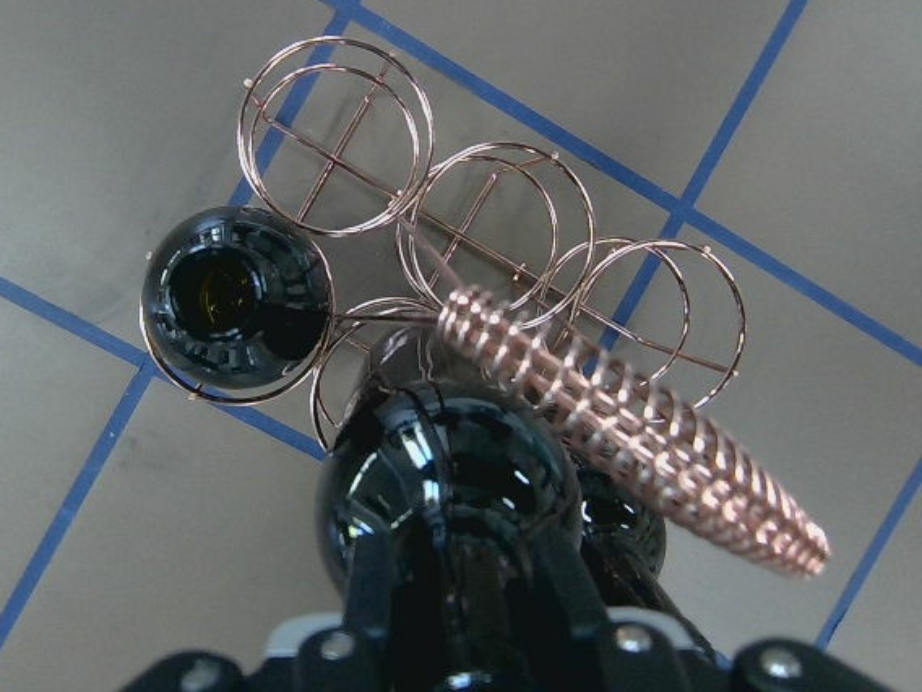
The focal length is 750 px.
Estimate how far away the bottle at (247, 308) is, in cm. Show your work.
Physical size ≈ 7.2 cm
Opposite edges: (150, 263), (321, 343)
Size in pixels = sqrt((321 - 150)^2 + (343 - 263)^2) = 189 px
Distance from the camera = focal length * physical size / size in pixels = 750 * 7.2 / 189 = 28.6 cm
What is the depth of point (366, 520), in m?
0.173
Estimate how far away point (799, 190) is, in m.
0.467
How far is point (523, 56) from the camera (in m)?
0.444
